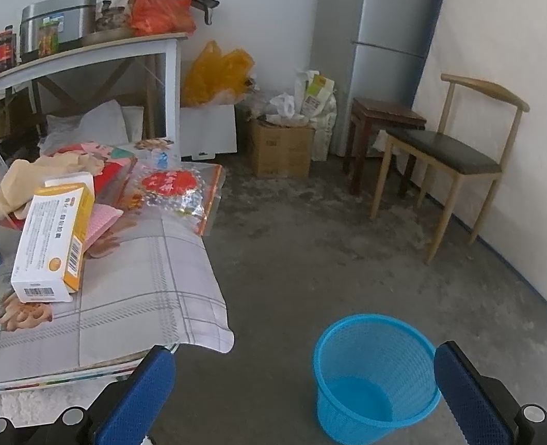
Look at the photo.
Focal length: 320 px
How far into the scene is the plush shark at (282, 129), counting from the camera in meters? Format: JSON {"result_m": null}
the depth at the carton at (51, 242) in meters? Format: JSON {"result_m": 0.259}
Which object, the fridge or the surface at (157, 286), has more distance to the camera? Format: JSON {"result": "fridge"}
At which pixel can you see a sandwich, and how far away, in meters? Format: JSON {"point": null, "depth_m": null}
